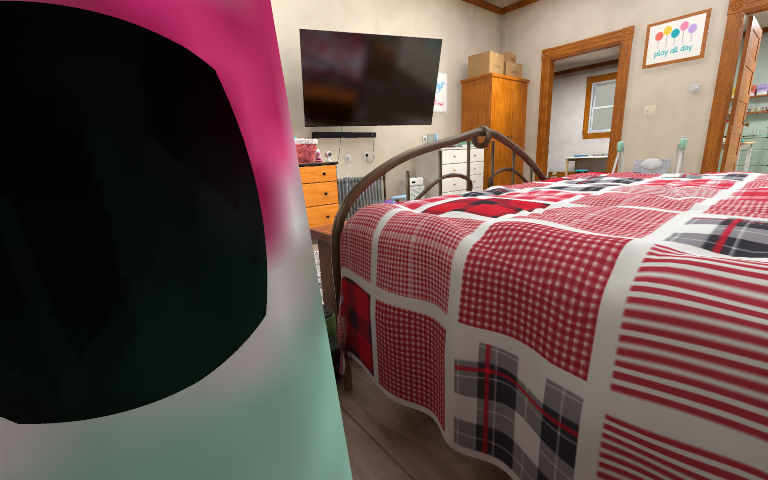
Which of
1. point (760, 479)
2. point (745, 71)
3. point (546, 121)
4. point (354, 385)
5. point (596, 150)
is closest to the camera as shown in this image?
point (760, 479)

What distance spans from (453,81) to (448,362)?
16.882ft

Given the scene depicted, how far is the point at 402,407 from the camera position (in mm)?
1115

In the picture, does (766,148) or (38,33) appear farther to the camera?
(766,148)

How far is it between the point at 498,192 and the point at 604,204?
16.05 inches

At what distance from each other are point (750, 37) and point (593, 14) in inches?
65.44

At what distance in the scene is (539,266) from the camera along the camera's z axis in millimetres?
549

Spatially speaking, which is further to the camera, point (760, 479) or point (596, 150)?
point (596, 150)

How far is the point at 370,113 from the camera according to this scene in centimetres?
367.4

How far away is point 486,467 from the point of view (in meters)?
0.89

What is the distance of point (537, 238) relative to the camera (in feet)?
1.91

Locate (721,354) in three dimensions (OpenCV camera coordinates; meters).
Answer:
(0.379, 0.129, 0.382)

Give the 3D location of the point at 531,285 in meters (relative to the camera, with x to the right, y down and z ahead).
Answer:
(0.240, 0.074, 0.554)

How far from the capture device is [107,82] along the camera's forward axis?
0.088 feet

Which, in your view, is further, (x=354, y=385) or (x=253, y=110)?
(x=354, y=385)

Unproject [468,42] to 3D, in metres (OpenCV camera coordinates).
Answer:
(1.270, -2.968, 5.112)

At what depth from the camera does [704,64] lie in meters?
3.81

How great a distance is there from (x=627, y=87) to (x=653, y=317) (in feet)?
17.30

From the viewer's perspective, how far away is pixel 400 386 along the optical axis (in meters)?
0.86

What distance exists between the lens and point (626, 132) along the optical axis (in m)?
4.48

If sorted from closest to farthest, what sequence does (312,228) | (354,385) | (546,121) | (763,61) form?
1. (354,385)
2. (312,228)
3. (546,121)
4. (763,61)

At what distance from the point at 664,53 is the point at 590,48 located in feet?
2.84

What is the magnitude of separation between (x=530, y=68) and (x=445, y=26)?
5.052 ft
